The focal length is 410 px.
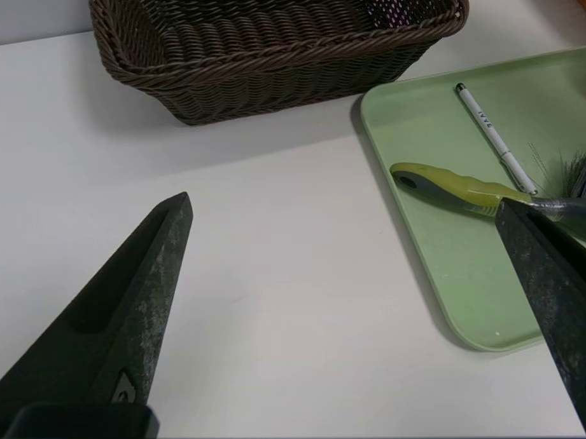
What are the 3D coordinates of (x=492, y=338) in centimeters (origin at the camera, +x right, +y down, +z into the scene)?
(15.3, 9.1, 30.5)

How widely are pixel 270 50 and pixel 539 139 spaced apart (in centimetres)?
27.5

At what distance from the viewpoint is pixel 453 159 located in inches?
14.87

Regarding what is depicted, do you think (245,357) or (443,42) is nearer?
(245,357)

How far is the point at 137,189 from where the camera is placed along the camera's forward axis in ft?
1.216

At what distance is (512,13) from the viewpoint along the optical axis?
476 mm

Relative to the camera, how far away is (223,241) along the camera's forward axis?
346 mm

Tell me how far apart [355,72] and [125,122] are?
0.225 m

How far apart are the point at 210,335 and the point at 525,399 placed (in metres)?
0.235

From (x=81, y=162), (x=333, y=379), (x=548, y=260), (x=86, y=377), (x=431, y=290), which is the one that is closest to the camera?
(x=86, y=377)

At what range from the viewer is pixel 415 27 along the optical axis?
0.323 metres

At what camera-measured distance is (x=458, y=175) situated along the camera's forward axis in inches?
13.52

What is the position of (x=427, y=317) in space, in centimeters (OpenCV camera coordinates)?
(10.4, 7.7, 31.3)

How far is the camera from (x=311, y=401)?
11.35 inches

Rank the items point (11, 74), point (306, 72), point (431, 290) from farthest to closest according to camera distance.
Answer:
1. point (11, 74)
2. point (306, 72)
3. point (431, 290)

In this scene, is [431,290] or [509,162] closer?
[431,290]

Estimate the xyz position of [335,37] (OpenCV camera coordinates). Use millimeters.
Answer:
(33, -141, 316)

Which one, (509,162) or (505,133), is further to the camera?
(505,133)

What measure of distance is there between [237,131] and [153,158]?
8.1 cm

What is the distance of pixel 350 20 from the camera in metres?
0.451

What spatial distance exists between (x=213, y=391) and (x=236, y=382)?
17 millimetres

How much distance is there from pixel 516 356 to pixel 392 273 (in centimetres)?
11.1

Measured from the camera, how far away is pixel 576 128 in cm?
39.4
